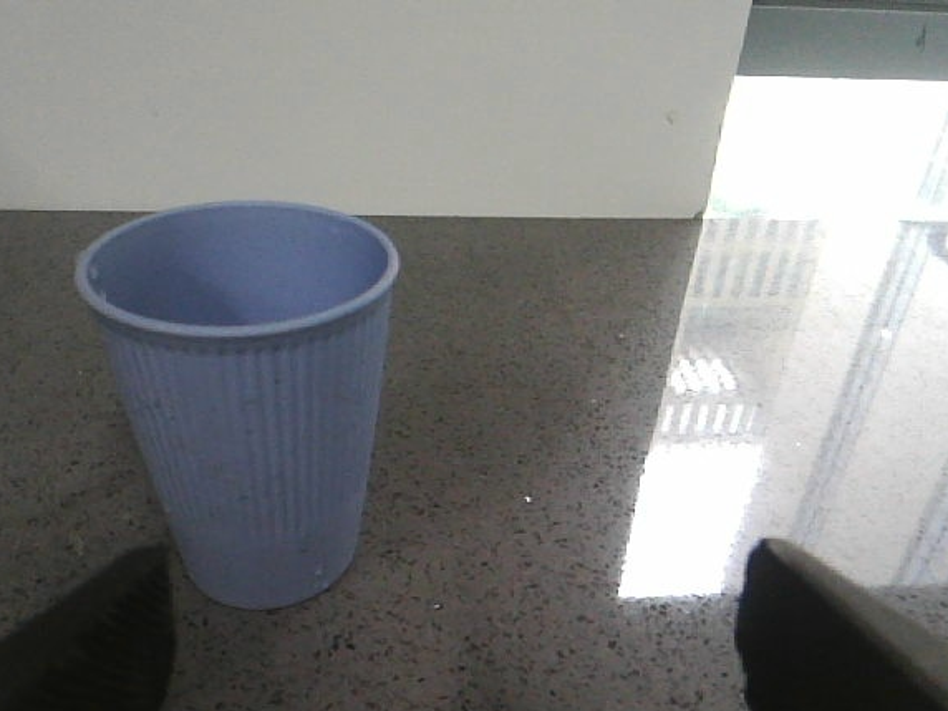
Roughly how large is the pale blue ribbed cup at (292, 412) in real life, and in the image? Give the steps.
Physical span ≈ 12.0 cm
Edge pixels: (212, 204), (349, 560)
Apparent span = sqrt((349 - 212)^2 + (560 - 204)^2) = 381 px
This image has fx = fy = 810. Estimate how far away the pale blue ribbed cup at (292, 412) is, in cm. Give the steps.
Distance = focal length * physical span / apparent span = 810 * 12.0 / 381 = 25.5 cm
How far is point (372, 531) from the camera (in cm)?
28.7
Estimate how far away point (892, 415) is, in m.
0.37
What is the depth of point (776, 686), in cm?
9.5
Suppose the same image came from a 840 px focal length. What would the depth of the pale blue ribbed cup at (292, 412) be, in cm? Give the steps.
Distance = focal length * physical span / apparent span = 840 * 12.0 / 381 = 26.5 cm
